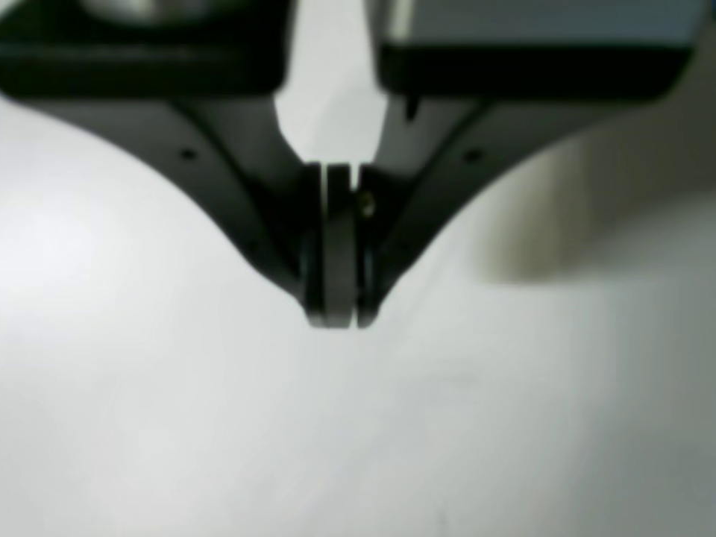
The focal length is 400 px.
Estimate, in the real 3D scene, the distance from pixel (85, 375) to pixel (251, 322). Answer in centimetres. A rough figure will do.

9 centimeters.

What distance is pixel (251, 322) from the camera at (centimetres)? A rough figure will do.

20 centimeters.

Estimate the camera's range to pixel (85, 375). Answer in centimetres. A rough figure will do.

19 centimeters.

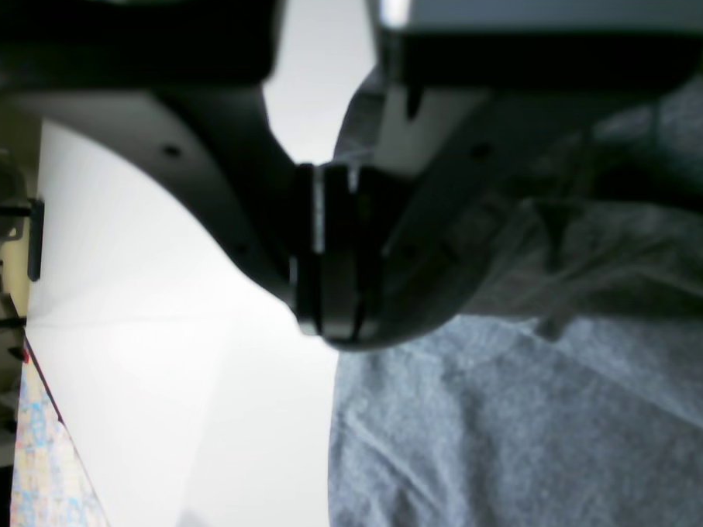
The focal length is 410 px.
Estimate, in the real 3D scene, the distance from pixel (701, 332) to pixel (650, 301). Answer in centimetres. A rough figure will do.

2 centimeters.

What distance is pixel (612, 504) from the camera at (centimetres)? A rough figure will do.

19 centimeters.

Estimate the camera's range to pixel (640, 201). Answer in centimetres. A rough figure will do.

18 centimeters.

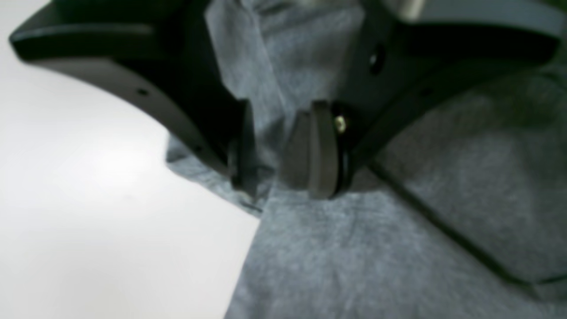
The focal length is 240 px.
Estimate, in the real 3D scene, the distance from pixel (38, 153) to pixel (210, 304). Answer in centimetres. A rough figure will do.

16 centimeters.

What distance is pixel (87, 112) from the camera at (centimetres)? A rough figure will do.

16 centimeters.

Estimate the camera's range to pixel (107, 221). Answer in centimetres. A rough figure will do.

16 centimeters.

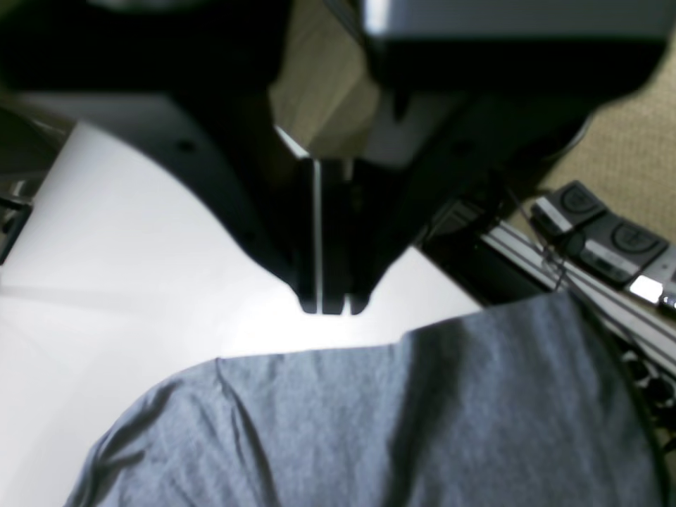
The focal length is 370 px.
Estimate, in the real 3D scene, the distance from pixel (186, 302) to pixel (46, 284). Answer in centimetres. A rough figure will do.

39 centimeters.

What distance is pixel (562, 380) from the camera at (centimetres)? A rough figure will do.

15 centimeters.

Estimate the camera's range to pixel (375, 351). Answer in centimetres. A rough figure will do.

20 centimeters.

